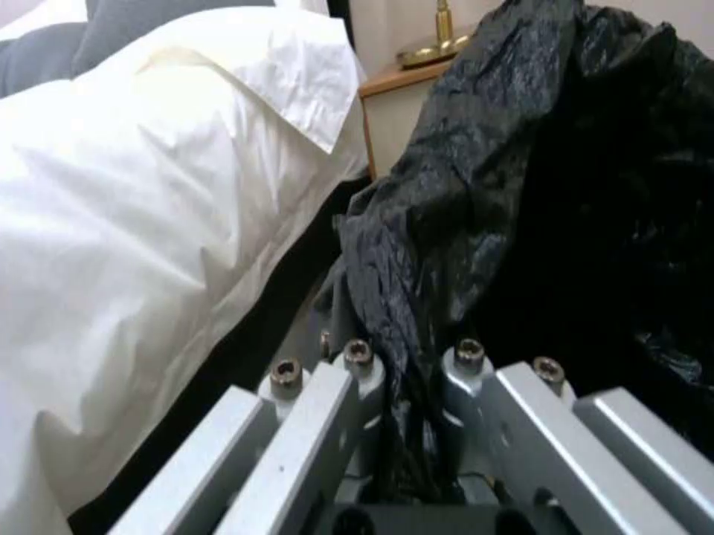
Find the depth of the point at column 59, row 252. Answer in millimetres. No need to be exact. About 270 mm
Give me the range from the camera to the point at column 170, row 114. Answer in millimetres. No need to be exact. About 407 mm
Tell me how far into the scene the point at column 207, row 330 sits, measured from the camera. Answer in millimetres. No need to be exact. About 408 mm
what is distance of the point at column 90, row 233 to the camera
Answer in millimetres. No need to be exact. About 294 mm
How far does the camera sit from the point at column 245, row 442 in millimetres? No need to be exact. About 75 mm
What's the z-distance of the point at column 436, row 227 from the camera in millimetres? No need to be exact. About 111 mm
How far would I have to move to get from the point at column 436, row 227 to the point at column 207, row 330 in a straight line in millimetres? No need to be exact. About 359 mm
